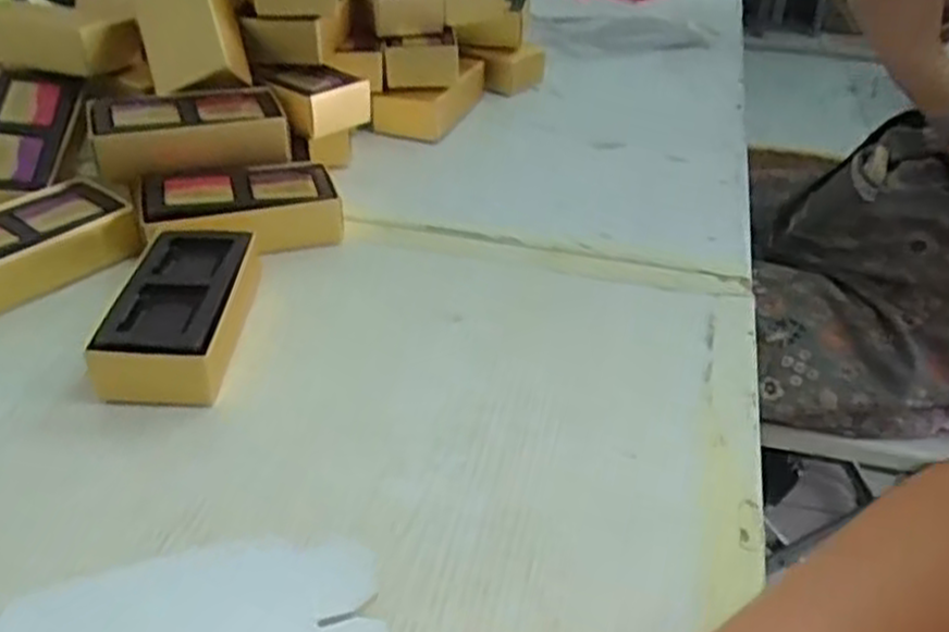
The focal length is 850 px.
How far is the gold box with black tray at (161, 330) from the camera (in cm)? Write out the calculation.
Edges: (85, 344), (236, 343)
Real size ≈ 7.9 cm
Size in pixels = √((236 - 85)² + (344 - 343)²) = 151 px
Depth = focal length × real size / size in pixels = 850 × 7.9 / 151 = 44.5 cm
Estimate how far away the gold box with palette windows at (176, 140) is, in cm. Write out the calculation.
Edges: (90, 143), (289, 126)
Real size ≈ 12.7 cm
Size in pixels = √((289 - 90)² + (143 - 126)²) = 200 px
Depth = focal length × real size / size in pixels = 850 × 12.7 / 200 = 54.0 cm
